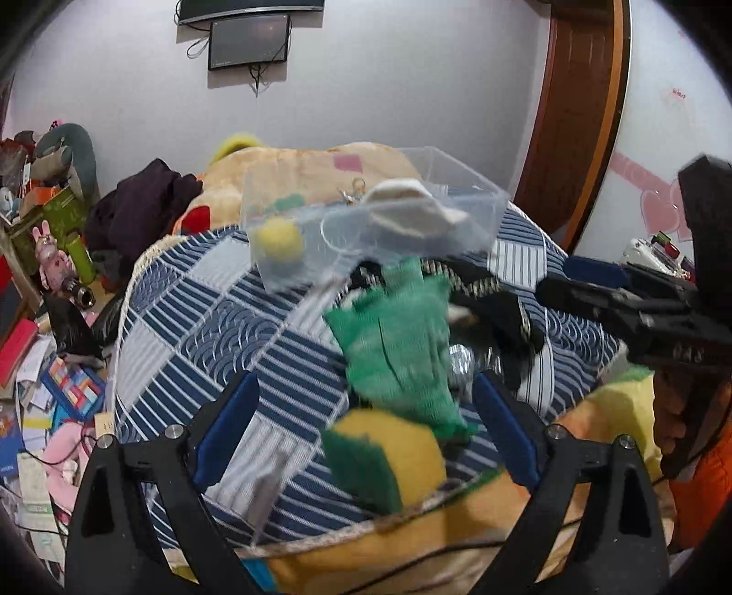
Prompt: Is a yellow ball visible?
Response: Yes.

Prompt: what is distance of the dark garment at [146, 206] to the camera
Reply in plain English.
Response: Its depth is about 48.3 cm.

Prompt: Give the pixel coordinates of a green glove.
Response: [398, 352]

Prompt: Tell me which of the point at [211, 249] and the point at [571, 301] sits nearer to the lens. Reply in plain English.
Response: Closer: the point at [571, 301]

Prompt: which is deeper the point at [422, 215] or the point at [225, 408]
Reply in plain English.
Response: The point at [422, 215] lies farther out.

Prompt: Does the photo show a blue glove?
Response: No.

